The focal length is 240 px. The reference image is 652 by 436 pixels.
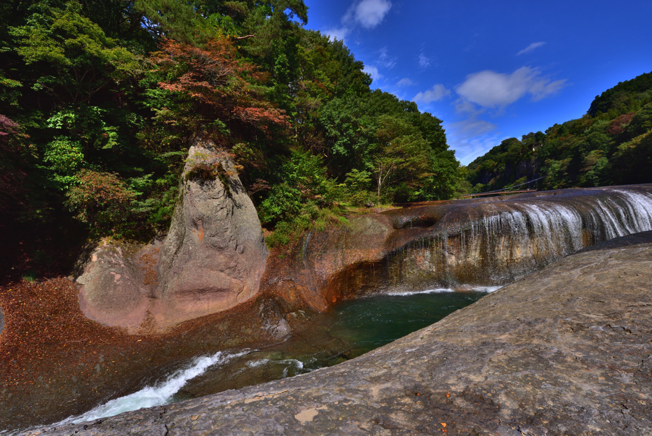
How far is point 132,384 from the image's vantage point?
5445mm

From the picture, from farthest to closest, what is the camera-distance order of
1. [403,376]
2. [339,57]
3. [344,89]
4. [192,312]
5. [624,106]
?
1. [624,106]
2. [339,57]
3. [344,89]
4. [192,312]
5. [403,376]

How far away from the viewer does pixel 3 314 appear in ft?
20.8

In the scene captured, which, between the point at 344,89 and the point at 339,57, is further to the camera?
the point at 339,57

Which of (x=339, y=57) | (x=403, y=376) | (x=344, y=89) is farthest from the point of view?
(x=339, y=57)

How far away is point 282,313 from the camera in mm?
7750

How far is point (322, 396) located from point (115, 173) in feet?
33.9

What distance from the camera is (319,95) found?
16391mm

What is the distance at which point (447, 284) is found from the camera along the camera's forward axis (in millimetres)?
9852

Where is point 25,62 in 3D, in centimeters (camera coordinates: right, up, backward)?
(-914, 472, -727)

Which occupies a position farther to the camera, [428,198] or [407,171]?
[428,198]

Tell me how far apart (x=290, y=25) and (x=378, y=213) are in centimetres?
1405

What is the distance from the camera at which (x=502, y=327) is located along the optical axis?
3637 millimetres

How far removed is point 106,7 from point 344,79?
47.3 ft

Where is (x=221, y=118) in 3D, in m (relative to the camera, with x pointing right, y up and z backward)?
(-4.49, 4.27, -10.31)

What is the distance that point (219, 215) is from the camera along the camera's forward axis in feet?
29.4

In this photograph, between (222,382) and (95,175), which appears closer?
(222,382)

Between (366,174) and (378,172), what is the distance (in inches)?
101

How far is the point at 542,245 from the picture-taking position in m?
9.42

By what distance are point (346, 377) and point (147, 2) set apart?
1488 cm

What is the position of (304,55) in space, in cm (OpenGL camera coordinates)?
(-156, 1186, -1748)

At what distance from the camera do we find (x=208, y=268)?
27.6ft

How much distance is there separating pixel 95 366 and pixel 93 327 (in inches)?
60.2
